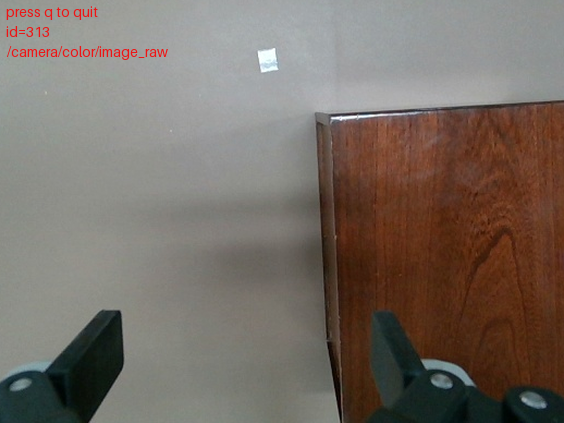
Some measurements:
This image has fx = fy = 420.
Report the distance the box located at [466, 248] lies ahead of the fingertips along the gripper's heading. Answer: approx. 0.221 metres
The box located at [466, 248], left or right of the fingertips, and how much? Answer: 0.187 metres to the right
